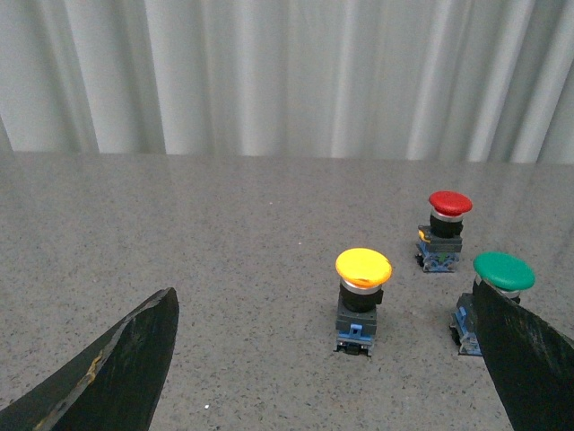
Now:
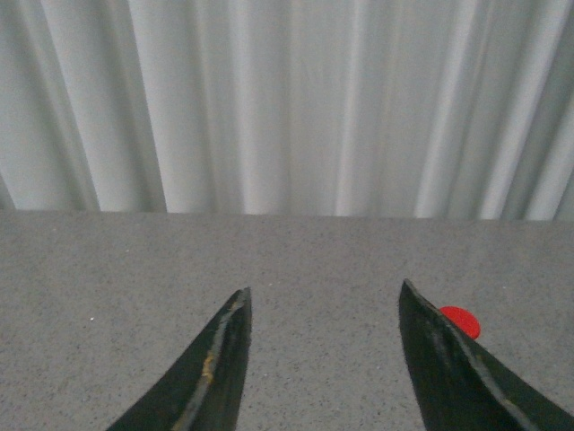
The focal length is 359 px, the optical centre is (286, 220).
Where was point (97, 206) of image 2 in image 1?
[96, 149]
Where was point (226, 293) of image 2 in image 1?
[228, 210]
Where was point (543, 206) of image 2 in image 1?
[526, 149]
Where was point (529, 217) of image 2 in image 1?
[514, 160]
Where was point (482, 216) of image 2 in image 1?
[471, 159]
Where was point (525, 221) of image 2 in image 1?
[510, 163]
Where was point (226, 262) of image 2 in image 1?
[226, 189]
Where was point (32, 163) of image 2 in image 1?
[31, 103]
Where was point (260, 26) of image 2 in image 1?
out of view
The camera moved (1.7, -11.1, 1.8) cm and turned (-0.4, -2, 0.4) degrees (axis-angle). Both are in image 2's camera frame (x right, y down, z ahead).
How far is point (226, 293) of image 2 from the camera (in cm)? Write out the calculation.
Same point in image 1: (228, 210)
Lens distortion: small
Without the rotation = (228, 210) rotated by (0.4, 2, -0.4) degrees = (241, 208)
Parallax in y = 208 - 293 = -85 px
Pixels from centre = 208 - 220 = -12 px
Depth = (focal length × move down - pixels from centre × move ahead) / parallax = (359 × (-11.1) - (-12) × 1.8) / (-85) = (-3984.9 - (-21.6)) / (-85) = -3963.3 / (-85) = 46.6 cm
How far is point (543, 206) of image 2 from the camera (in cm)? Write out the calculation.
Same point in image 1: (526, 149)
Lens distortion: small
Without the rotation = (526, 149) rotated by (0.4, 2, -0.4) degrees = (544, 143)
Parallax in y = 143 - 206 = -63 px
Pixels from centre = 143 - 220 = -77 px
Depth = (focal length × move down - pixels from centre × move ahead) / parallax = (359 × (-11.1) - (-77) × 1.8) / (-63) = (-3984.9 - (-138.6)) / (-63) = -3846.3 / (-63) = 61.1 cm
